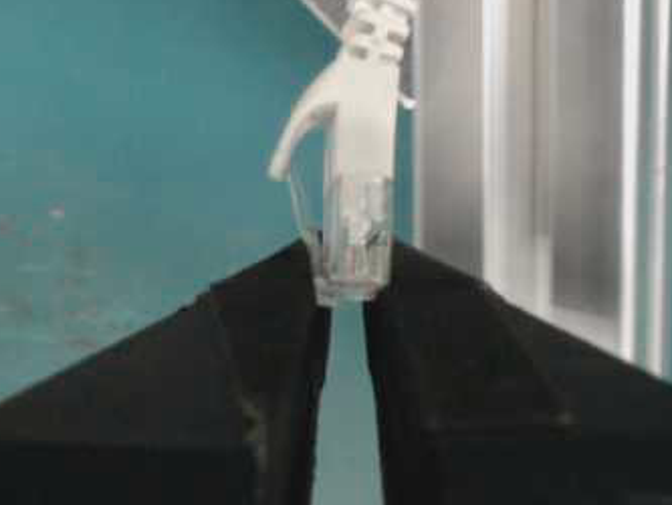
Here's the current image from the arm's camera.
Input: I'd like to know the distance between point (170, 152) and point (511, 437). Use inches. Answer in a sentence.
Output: The 3D distance between point (170, 152) and point (511, 437) comes to 5.6 inches.
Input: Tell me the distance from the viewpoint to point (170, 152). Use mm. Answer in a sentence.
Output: Point (170, 152) is at a depth of 221 millimeters.
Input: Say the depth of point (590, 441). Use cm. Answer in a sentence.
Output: The range from the camera to point (590, 441) is 8.9 centimeters.
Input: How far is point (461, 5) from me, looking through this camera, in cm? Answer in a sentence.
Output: Seen from the camera, point (461, 5) lies at a depth of 16.7 centimeters.
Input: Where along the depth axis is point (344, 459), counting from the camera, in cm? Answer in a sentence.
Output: From where the picture was taken, point (344, 459) is about 21.7 centimeters away.
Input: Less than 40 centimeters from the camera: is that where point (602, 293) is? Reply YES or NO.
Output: YES.
